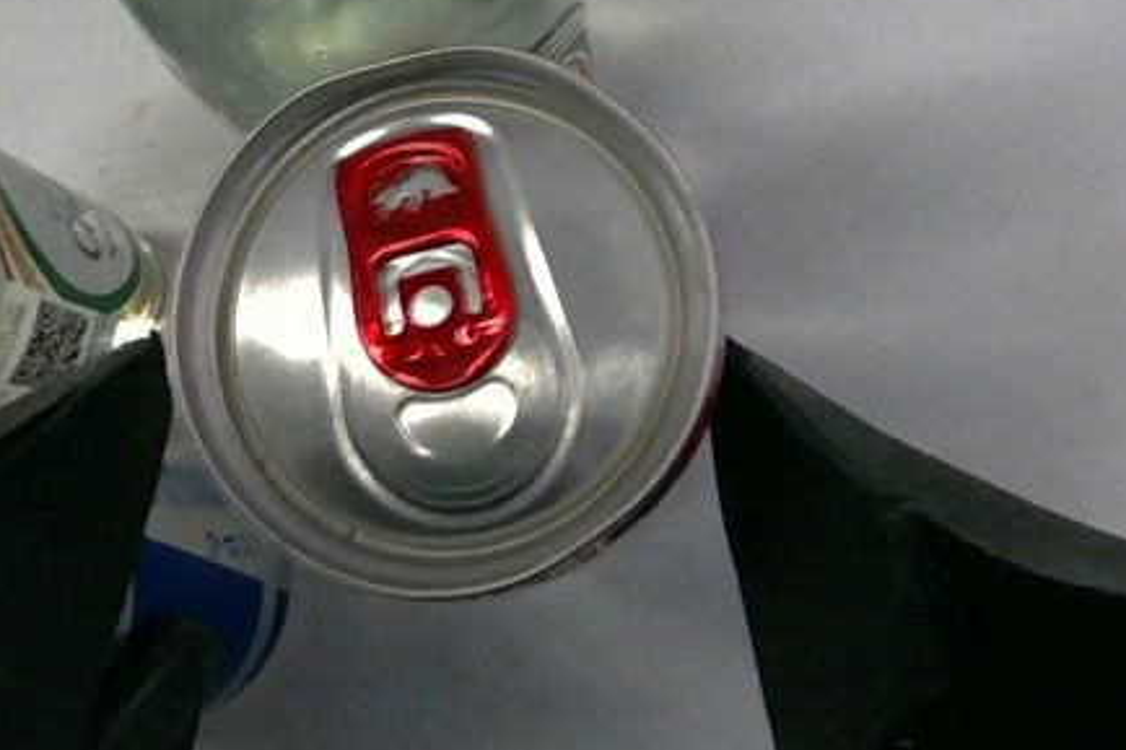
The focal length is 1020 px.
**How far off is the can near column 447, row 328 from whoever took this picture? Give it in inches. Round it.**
approx. 4 in

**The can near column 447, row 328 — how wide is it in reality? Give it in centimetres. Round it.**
approx. 5 cm

